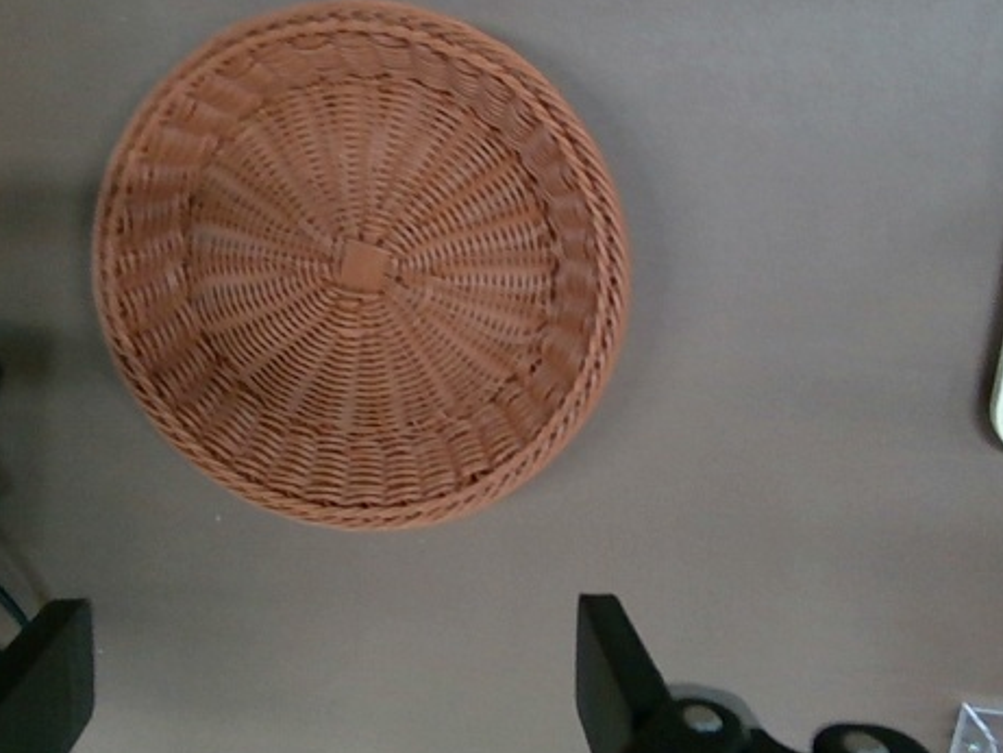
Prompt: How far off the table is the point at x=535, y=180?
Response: 1.8 cm

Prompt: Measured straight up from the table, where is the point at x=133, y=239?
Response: 4.5 cm

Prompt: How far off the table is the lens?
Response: 49.8 cm

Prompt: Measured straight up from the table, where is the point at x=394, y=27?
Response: 5.5 cm

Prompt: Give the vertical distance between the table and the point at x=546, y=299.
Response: 1.6 cm

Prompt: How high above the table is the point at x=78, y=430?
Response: 0.0 cm

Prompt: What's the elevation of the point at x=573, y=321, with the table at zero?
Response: 3.7 cm

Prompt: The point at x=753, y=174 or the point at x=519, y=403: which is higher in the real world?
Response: the point at x=519, y=403

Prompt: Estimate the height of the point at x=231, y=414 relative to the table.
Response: 2.7 cm

